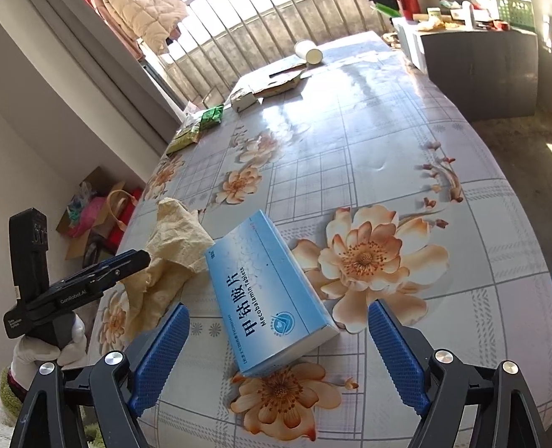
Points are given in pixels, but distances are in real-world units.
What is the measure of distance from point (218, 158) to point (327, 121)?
18.8 cm

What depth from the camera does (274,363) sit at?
0.151m

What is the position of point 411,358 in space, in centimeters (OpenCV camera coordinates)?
(4.5, 4.4, 6.8)

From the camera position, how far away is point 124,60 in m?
0.839

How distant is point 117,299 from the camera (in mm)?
322

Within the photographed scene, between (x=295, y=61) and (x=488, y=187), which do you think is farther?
(x=295, y=61)

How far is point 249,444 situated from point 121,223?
116.9 centimetres

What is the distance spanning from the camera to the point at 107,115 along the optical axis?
96.4cm

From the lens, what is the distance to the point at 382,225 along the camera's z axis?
199mm

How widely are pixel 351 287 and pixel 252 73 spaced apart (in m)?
0.890

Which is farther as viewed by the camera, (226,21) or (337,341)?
(226,21)

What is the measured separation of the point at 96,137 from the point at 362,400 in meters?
1.287

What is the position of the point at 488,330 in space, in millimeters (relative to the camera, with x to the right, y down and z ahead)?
(136, 66, 111)

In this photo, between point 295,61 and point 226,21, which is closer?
point 295,61

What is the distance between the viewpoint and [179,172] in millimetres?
460

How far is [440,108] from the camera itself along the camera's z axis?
0.244 metres

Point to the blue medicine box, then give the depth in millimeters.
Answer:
(268, 293), 176 millimeters

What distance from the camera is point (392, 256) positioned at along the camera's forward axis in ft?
0.587
